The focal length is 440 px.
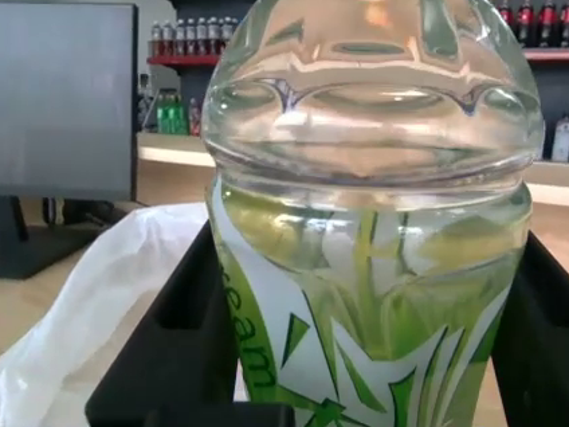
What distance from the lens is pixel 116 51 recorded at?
65.2cm

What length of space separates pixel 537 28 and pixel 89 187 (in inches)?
68.97

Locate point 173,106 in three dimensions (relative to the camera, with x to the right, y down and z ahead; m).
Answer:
(-0.565, -0.553, 2.331)

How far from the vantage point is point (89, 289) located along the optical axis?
47.1 centimetres

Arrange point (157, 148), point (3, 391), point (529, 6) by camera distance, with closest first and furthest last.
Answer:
point (3, 391), point (157, 148), point (529, 6)

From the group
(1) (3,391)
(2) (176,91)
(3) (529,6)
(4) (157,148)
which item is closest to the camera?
(1) (3,391)

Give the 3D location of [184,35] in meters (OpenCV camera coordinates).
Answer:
(-0.491, -0.888, 2.234)

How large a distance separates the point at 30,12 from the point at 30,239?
38.1cm

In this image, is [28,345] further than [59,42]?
No

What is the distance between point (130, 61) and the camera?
65.1 centimetres

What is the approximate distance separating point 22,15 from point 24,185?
0.253 m

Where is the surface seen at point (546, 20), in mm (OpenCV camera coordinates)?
(1021, -752, 1599)

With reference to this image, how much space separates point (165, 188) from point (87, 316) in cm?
34.5

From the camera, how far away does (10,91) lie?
0.698m

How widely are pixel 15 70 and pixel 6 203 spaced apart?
22.1 centimetres

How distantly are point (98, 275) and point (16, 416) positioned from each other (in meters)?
0.143

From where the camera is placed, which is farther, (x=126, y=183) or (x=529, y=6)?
(x=529, y=6)

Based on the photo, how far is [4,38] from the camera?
0.695 metres

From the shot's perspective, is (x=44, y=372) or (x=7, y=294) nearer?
(x=44, y=372)

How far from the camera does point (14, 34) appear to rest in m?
0.690

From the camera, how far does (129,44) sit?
65.1cm

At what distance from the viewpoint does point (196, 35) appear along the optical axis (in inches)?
87.09

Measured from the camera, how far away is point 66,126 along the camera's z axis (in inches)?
26.55
